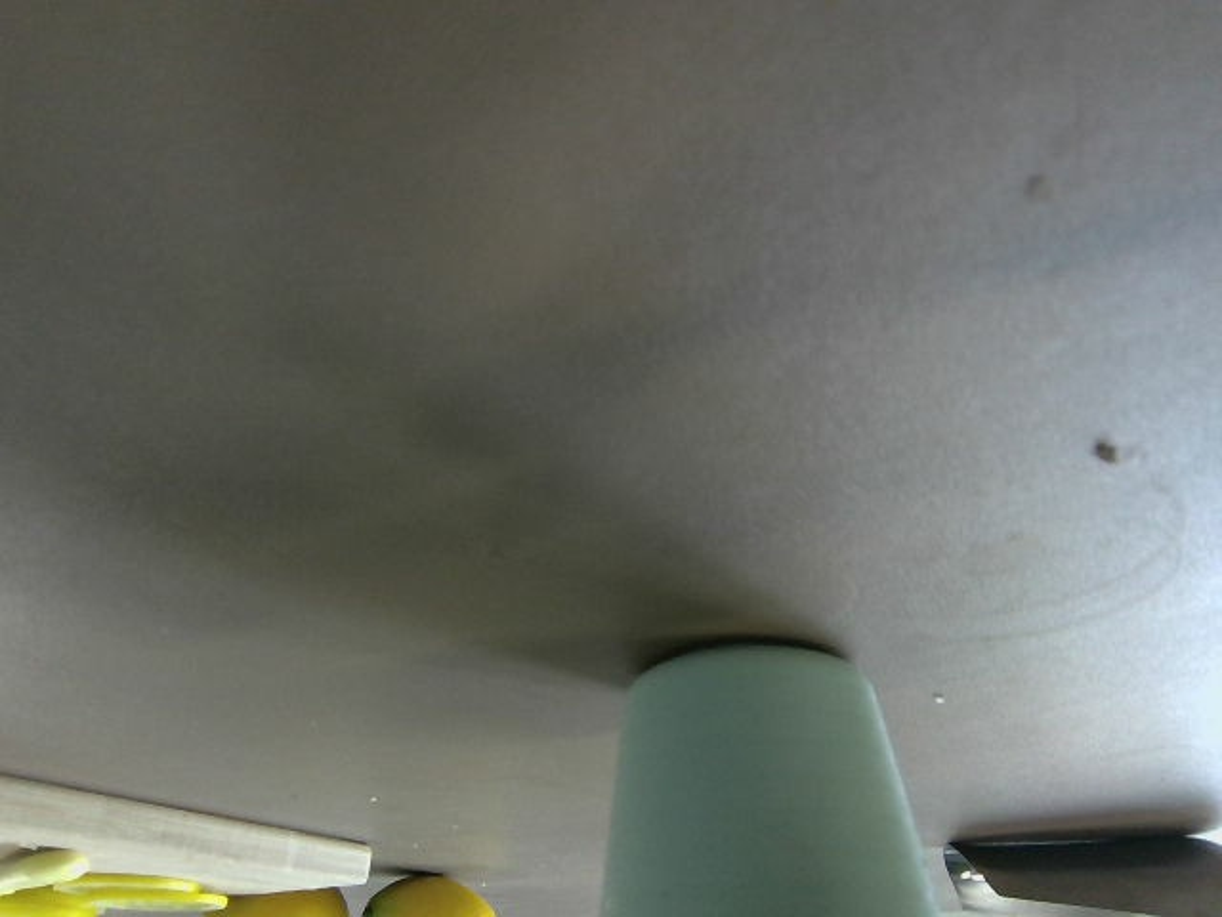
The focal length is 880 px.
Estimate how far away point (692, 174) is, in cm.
8.3
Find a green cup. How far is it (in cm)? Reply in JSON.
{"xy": [753, 784], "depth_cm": 15.8}
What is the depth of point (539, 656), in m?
0.196
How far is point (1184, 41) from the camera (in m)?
0.071
